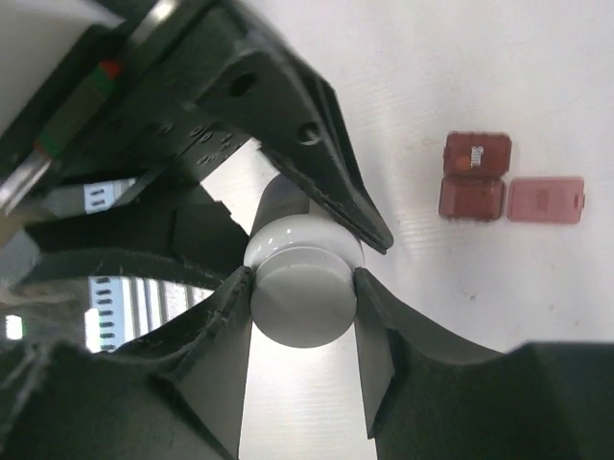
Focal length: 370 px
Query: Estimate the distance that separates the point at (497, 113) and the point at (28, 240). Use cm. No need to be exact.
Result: 28 cm
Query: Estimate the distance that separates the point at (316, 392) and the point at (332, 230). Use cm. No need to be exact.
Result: 19 cm
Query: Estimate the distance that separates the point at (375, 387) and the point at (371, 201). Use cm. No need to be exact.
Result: 9 cm
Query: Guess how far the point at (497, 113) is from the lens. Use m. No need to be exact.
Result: 0.26 m
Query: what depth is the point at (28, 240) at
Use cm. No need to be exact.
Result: 10 cm
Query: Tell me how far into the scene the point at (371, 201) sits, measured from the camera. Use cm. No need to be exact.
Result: 18 cm
